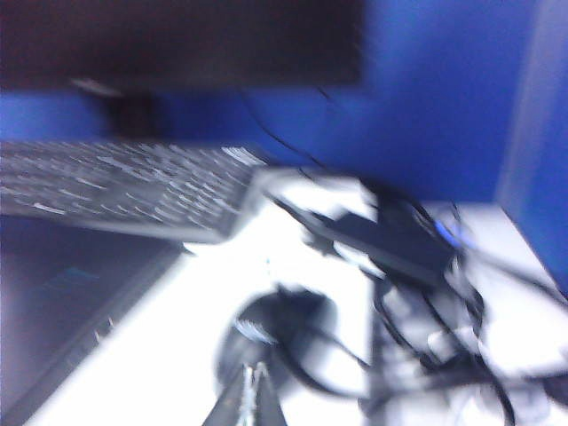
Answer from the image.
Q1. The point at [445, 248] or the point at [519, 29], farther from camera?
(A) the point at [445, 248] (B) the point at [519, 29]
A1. (B) the point at [519, 29]

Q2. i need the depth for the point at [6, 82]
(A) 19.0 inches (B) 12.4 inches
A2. (A) 19.0 inches

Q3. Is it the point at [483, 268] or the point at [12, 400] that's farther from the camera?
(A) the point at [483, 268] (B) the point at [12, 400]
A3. (A) the point at [483, 268]

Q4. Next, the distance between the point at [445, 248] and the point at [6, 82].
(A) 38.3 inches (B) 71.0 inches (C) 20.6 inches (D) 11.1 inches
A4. (C) 20.6 inches

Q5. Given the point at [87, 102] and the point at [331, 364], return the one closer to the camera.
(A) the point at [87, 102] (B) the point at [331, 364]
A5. (B) the point at [331, 364]

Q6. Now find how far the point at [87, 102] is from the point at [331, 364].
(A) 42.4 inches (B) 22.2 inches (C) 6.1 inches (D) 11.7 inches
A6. (B) 22.2 inches

